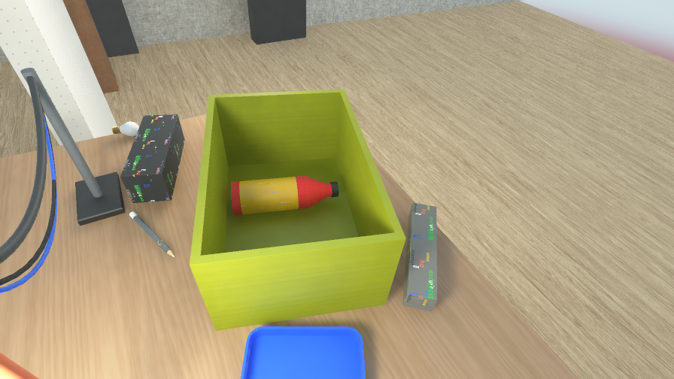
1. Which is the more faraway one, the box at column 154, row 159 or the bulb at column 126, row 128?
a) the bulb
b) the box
a
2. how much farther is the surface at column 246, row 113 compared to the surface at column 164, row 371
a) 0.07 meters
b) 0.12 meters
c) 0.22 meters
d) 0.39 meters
c
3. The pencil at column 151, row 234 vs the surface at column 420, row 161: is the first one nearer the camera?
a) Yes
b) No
a
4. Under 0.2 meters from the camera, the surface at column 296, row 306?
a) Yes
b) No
b
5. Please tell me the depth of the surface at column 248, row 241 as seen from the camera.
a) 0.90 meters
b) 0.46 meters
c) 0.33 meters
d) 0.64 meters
d
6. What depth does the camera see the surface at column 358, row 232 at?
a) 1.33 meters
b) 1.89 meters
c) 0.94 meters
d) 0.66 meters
d
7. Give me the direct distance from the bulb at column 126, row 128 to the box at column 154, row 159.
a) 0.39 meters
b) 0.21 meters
b
